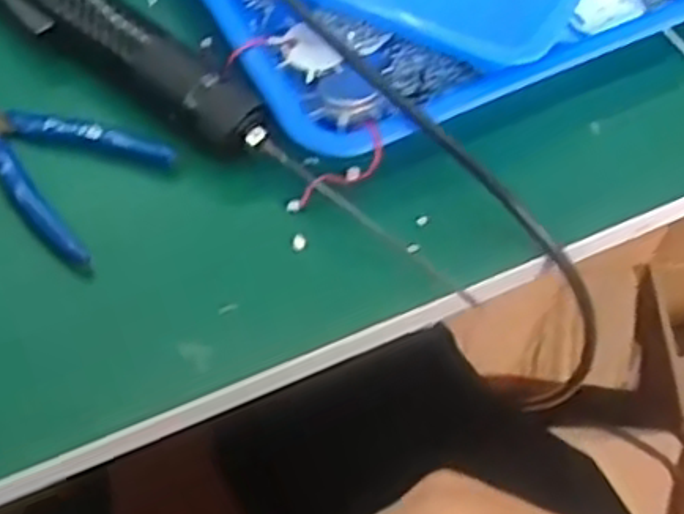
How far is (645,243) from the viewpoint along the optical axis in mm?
792

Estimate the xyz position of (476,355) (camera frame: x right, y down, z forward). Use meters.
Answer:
(0.112, 0.083, 0.819)

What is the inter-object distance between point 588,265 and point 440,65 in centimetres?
35.3

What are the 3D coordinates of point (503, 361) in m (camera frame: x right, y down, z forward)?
(0.134, 0.087, 0.814)

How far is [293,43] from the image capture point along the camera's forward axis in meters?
0.47

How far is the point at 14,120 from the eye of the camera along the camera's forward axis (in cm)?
43.5

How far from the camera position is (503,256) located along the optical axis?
42.8cm

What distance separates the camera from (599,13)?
489 millimetres

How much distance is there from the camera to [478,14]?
1.510 ft

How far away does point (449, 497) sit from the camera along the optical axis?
1.211ft

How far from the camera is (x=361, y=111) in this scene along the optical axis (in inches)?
17.26

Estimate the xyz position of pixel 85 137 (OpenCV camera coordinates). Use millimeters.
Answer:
(-125, -58, 430)

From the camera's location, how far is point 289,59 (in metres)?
0.46
